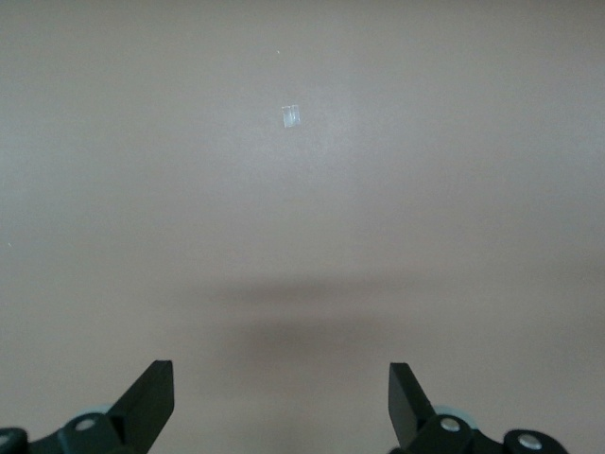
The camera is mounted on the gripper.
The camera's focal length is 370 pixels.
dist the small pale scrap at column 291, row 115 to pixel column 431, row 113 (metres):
0.202
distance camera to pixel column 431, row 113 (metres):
0.527
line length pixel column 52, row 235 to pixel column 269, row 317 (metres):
0.354
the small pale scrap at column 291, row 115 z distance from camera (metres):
0.530
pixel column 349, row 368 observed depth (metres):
0.573
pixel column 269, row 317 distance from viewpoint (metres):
0.565
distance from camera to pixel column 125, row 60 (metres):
0.523
